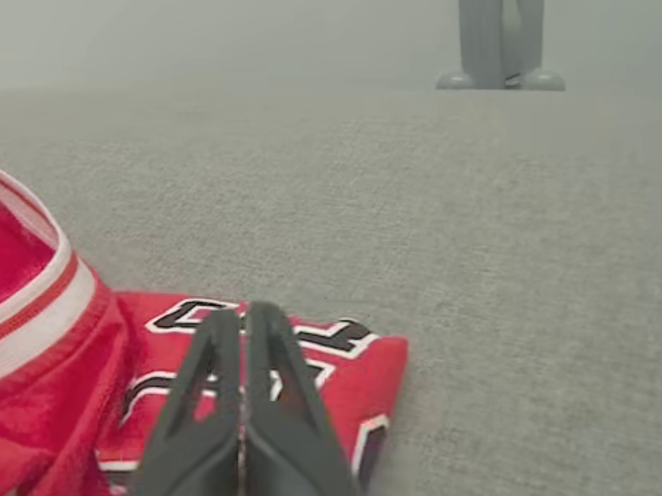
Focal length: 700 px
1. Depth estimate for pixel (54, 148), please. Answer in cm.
Estimated at 42.0 centimetres.
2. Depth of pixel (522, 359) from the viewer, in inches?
About 8.7 inches.
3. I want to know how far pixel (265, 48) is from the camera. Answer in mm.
Somewhere near 764 millimetres.
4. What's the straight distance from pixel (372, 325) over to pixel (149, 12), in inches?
About 26.5 inches apart.
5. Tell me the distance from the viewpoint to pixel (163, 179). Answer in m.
0.354 metres.
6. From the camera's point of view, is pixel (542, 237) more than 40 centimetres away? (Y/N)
N
